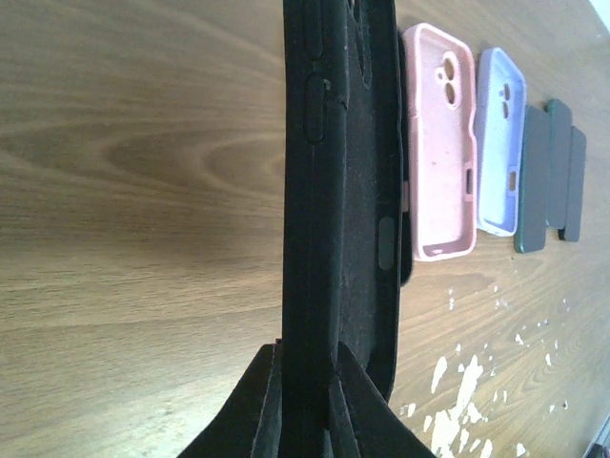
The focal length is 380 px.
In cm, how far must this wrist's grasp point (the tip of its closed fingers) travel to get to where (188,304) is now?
6.9

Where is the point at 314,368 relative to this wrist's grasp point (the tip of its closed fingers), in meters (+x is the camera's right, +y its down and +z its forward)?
(0.001, -0.009, -0.027)

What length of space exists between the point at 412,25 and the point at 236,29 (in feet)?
0.460

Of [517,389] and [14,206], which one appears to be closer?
[14,206]

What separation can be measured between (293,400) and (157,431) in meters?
0.099

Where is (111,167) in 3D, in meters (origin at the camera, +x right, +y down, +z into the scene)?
(-0.065, -0.022, 0.126)

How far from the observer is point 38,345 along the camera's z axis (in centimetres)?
11.4

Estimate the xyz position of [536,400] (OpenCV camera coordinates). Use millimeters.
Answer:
(270, 194, 429)

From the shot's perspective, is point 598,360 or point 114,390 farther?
point 598,360

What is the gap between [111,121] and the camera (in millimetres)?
126

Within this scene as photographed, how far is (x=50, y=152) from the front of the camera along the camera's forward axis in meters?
0.115

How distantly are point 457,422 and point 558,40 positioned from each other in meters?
0.451

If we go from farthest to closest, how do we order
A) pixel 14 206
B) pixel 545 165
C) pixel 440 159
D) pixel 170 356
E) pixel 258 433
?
pixel 545 165, pixel 440 159, pixel 170 356, pixel 14 206, pixel 258 433

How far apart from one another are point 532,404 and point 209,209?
1.483 feet

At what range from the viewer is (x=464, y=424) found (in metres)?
0.309

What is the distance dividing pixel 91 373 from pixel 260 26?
0.153 m

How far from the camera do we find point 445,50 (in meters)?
0.262

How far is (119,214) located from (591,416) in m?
0.798

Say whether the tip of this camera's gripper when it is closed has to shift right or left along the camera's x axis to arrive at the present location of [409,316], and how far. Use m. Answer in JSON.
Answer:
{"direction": "right", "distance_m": 0.070}

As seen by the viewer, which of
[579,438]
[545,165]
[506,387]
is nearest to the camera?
[506,387]

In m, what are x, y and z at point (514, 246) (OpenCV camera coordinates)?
(0.210, 0.014, 0.370)

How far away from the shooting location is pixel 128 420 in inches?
5.21

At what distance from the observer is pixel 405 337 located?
0.246 metres

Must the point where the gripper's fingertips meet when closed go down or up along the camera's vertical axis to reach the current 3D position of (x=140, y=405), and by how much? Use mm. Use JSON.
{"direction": "down", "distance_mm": 29}

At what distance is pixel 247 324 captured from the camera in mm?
164

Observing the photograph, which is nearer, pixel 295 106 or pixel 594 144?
pixel 295 106

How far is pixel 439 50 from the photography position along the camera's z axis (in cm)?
25.8
